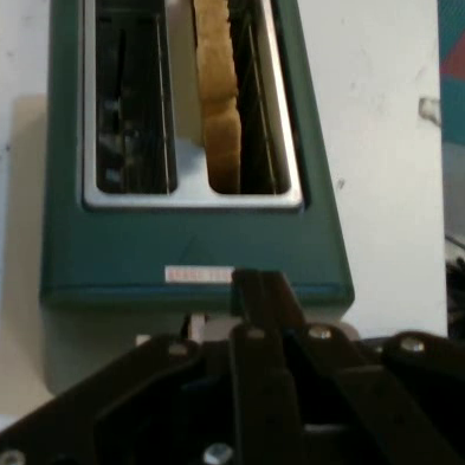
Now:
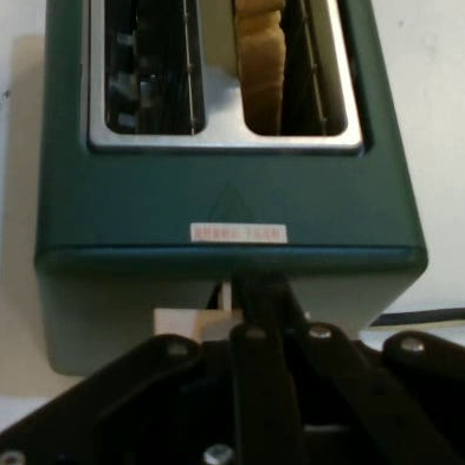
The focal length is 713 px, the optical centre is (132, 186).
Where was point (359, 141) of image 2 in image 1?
[300, 200]
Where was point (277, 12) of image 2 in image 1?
[233, 99]
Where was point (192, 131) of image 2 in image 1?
[167, 191]
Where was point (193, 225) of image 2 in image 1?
[167, 268]
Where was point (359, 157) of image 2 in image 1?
[300, 213]
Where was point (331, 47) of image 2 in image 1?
[279, 122]
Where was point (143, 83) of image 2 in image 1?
[127, 139]
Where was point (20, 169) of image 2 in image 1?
[19, 215]
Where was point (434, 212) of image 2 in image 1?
[381, 252]
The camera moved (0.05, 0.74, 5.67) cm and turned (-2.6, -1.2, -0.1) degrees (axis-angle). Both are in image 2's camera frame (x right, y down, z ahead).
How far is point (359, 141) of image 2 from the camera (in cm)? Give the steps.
In image 1: (300, 200)
Lens distortion: small
With the camera's turn undone = (300, 200) rotated by (2.6, 1.2, 0.1) degrees = (316, 168)
Parallax in x = 316 - 359 = -43 px
Pixels from centre = 316 - 132 = 184 px
Depth = (focal length · move right - pixels from centre · move ahead) / parallax = (713 · 0.05 - 184 · 5.67) / (-43) = (35.65 - 1043.28) / (-43) = -1007.63 / (-43) = 23.4 cm
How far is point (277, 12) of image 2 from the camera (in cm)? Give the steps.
In image 1: (233, 99)
Lens distortion: small
With the camera's turn undone = (233, 99) rotated by (2.6, 1.2, 0.1) degrees = (249, 66)
Parallax in y = 66 - 12 = 54 px
Pixels from centre = 66 - 186 = -120 px
Depth = (focal length · move down - pixels from centre · move ahead) / parallax = (713 · 0.74 - (-120) · 5.67) / 54 = (527.62 - (-680.4)) / 54 = 1208.02 / 54 = 22.4 cm
